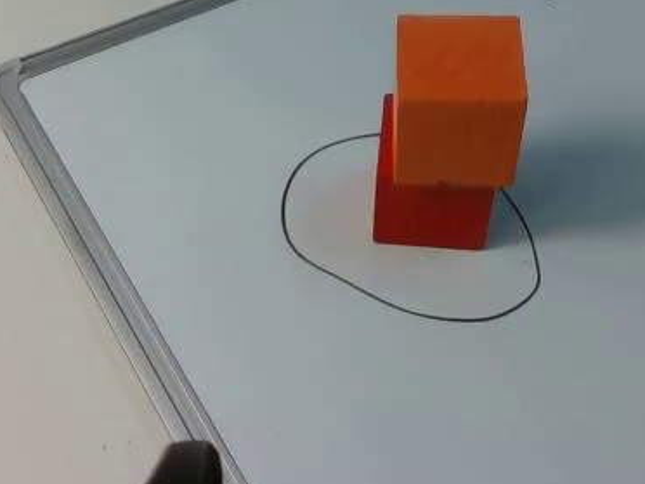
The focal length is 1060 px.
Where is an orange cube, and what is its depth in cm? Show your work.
Pixel: (462, 91)
Endpoints: (460, 16), (460, 184)
Size in pixels = 184 - 16 = 168 px
Real size ≈ 6.9 cm
Depth = focal length * real size / size in pixels = 1060 * 6.9 / 168 = 43.5 cm
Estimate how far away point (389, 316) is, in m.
0.465
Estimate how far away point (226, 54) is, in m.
0.587
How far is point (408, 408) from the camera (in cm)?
43.5
